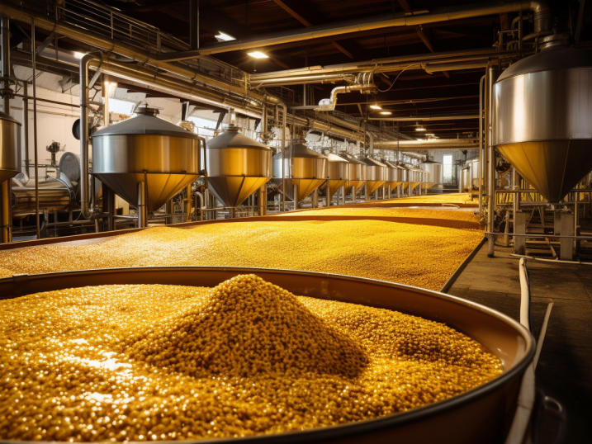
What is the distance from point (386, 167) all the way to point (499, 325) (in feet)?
47.9

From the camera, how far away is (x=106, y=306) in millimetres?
1399

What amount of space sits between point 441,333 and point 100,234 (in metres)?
3.23

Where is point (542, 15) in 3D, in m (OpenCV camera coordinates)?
(2.24, -1.89, 3.96)

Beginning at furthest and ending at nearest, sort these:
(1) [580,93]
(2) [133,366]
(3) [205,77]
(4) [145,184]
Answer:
(3) [205,77] > (4) [145,184] > (1) [580,93] > (2) [133,366]

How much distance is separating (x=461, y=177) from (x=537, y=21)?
18.6m

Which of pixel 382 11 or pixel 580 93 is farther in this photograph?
pixel 382 11

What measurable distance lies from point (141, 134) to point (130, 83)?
198 inches

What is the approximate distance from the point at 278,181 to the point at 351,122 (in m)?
3.77

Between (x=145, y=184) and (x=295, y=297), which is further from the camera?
(x=145, y=184)

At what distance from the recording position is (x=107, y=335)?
1135 mm

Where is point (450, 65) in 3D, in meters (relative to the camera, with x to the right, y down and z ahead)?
(2.23, -2.27, 6.21)

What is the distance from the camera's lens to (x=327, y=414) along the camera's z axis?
780 millimetres

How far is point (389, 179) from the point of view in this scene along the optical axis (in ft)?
52.6

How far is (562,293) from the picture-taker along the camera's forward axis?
7.89ft

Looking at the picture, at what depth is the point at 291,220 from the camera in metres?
5.34

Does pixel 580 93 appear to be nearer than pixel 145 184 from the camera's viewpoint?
Yes

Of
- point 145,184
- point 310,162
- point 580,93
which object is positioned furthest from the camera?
point 310,162

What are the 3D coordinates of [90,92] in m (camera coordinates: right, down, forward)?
(-4.65, -2.94, 9.31)

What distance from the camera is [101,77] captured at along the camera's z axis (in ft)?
23.2

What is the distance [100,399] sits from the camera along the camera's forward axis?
776mm

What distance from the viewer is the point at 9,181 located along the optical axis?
416 centimetres

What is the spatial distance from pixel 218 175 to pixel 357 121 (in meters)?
7.09
